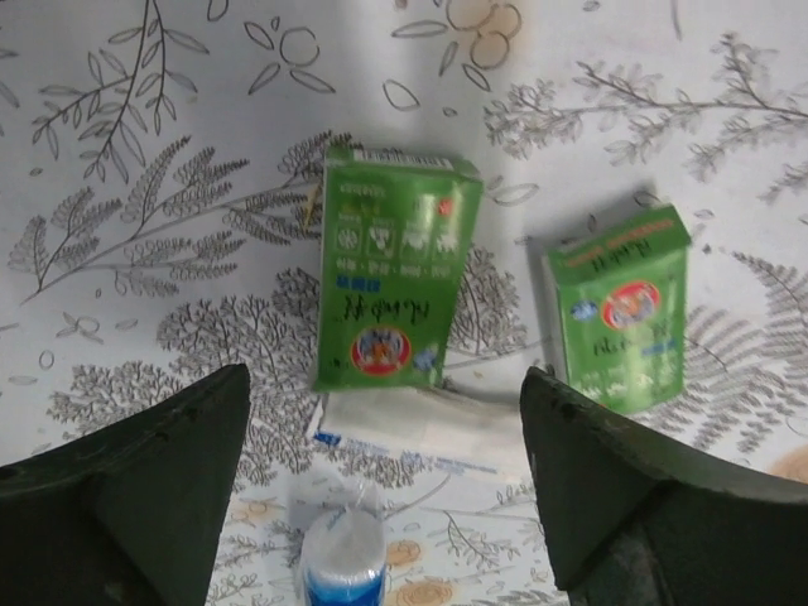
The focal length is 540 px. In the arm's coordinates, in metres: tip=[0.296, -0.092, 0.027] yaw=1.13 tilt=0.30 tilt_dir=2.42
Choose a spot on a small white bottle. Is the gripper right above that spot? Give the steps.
Small white bottle: at (344, 548)
Spot straight below the gripper: (380, 377)
Offset right in the picture: about -0.013 m
Offset up in the picture: about -0.076 m
Picture right, in the arm's axes = (cos(yaw), sin(yaw)) = (cos(1.13), sin(1.13)) = (0.427, 0.904)
Picture up, in the arm's axes = (-sin(yaw), cos(yaw)) = (-0.904, 0.427)
Move = offset right * picture right + offset up * picture up = -0.013 * (0.427, 0.904) + (-0.076) * (-0.904, 0.427) = (0.063, -0.044) m
Target = tip + move = (0.296, -0.092) + (0.063, -0.044) = (0.359, -0.136) m
Length of the move = sqrt(0.063^2 + (-0.044)^2) = 0.077 m
Lined up (within 0.02 m)? 0.077 >= 0.02, so no
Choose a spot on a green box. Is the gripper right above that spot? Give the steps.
Green box: at (399, 196)
Spot straight below the gripper: (380, 377)
Offset right in the picture: about 0.004 m
Offset up in the picture: about 0.054 m
Picture right, in the arm's axes = (cos(yaw), sin(yaw)) = (cos(1.13), sin(1.13)) = (0.427, 0.904)
Picture up, in the arm's axes = (-sin(yaw), cos(yaw)) = (-0.904, 0.427)
Move = offset right * picture right + offset up * picture up = 0.004 * (0.427, 0.904) + 0.054 * (-0.904, 0.427) = (-0.047, 0.027) m
Target = tip + move = (0.296, -0.092) + (-0.047, 0.027) = (0.249, -0.065) m
Length of the move = sqrt((-0.047)^2 + 0.027^2) = 0.054 m
Lined up (within 0.02 m)? 0.054 >= 0.02, so no
